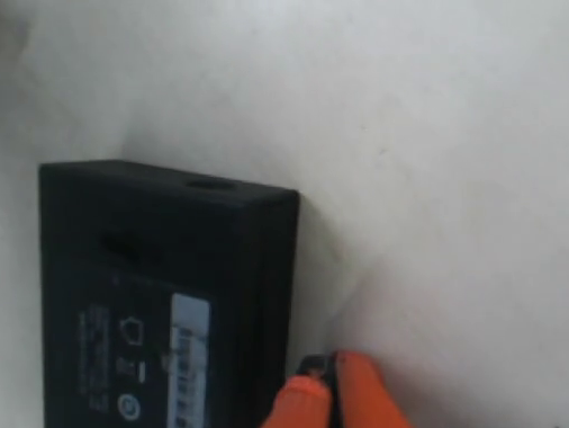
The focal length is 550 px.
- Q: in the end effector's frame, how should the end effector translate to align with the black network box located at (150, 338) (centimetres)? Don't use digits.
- four centimetres left / two centimetres up
